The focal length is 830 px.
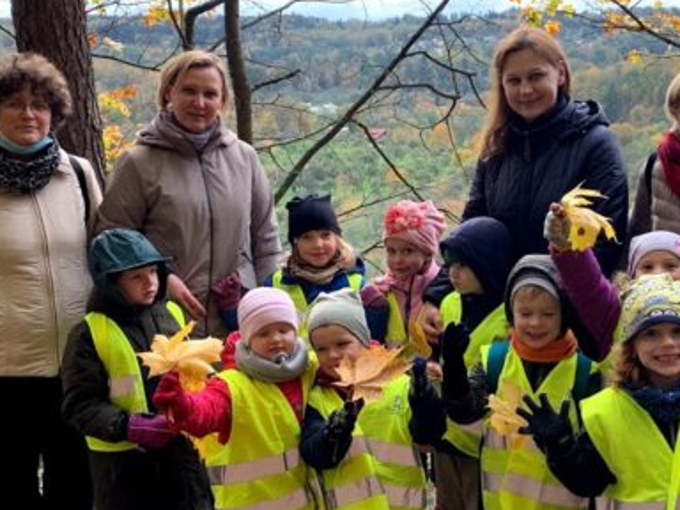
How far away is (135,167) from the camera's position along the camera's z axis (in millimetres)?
3624

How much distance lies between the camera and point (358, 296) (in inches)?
133

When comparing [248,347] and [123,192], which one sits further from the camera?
[123,192]

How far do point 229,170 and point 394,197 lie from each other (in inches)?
147

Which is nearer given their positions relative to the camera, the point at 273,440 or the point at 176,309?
the point at 273,440

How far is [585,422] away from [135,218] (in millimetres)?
2098

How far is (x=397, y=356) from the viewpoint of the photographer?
282 centimetres

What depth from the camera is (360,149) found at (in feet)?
24.8

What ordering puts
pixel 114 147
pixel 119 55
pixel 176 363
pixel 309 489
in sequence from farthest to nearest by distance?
pixel 114 147
pixel 119 55
pixel 309 489
pixel 176 363

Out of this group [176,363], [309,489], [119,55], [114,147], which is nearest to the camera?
[176,363]

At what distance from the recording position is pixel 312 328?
3069mm

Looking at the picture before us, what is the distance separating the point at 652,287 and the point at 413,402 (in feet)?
2.91

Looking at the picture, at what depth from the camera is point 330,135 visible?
7150mm

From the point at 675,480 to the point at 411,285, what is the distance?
1.49 meters

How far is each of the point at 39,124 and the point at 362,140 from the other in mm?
4149

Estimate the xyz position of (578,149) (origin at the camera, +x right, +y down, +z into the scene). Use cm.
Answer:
(90, -40, 306)

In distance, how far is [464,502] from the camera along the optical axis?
11.0ft

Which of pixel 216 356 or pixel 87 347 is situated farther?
pixel 87 347

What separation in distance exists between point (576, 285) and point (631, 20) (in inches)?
274

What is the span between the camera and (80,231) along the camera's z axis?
3.67 m

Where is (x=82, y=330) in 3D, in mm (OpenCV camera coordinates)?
(-971, 290, 3340)

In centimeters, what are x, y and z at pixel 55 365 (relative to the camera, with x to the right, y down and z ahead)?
(-115, 46, 359)

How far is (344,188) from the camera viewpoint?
7834 millimetres
